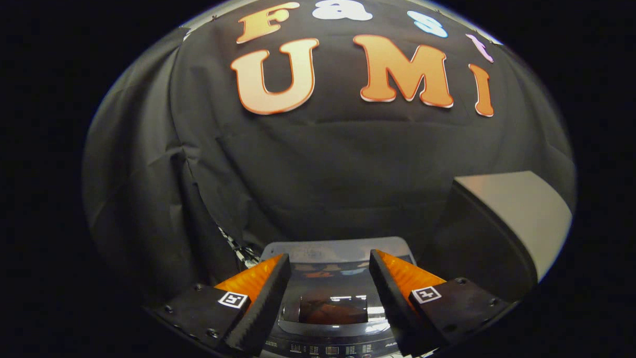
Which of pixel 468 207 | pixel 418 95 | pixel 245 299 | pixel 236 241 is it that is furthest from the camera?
pixel 236 241

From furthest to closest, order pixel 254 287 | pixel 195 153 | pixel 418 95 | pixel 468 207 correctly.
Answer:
pixel 195 153 → pixel 418 95 → pixel 468 207 → pixel 254 287

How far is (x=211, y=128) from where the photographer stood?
1.901 feet

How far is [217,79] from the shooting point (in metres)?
0.48

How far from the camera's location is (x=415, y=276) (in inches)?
3.26

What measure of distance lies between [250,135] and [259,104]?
5.46 inches

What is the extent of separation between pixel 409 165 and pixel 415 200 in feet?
0.65

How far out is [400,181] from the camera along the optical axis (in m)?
0.62

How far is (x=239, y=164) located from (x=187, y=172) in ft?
0.77

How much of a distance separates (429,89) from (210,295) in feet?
2.41

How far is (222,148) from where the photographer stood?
62.9 centimetres

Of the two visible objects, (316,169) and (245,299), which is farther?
(316,169)

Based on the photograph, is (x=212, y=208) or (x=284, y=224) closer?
(x=212, y=208)

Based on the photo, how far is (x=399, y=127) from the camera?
0.52m

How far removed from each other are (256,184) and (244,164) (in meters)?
0.11

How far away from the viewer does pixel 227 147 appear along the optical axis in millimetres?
624

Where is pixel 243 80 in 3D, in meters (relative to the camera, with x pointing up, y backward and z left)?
(0.413, -0.480, 0.276)

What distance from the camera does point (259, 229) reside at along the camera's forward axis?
2.669 feet

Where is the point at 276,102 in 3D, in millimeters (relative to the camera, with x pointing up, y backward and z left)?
(302, -519, 144)

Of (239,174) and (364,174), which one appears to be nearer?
(364,174)

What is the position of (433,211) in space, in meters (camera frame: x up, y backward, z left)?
(-0.172, -0.672, -0.553)

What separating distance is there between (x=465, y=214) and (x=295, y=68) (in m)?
0.64

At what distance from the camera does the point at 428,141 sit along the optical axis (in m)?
0.53
